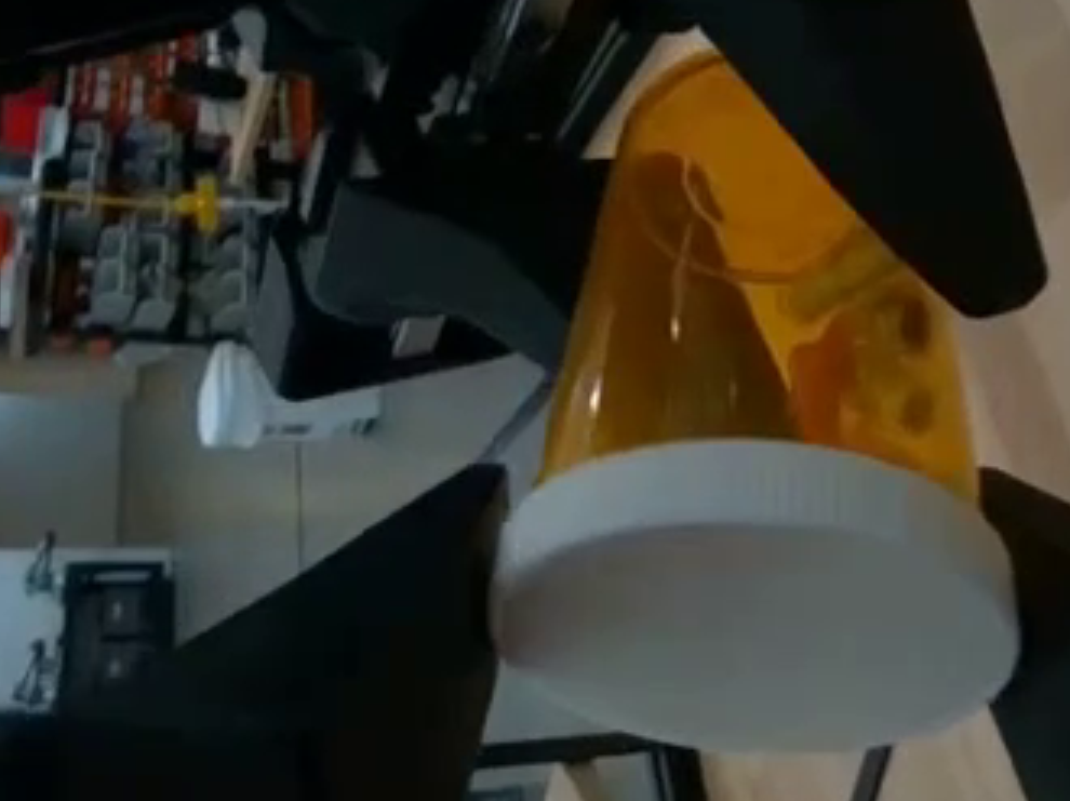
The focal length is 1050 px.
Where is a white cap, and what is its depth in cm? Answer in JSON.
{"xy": [753, 591], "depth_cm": 8.4}
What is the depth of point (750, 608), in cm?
8.6
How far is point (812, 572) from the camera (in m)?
0.082
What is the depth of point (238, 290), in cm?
374.3
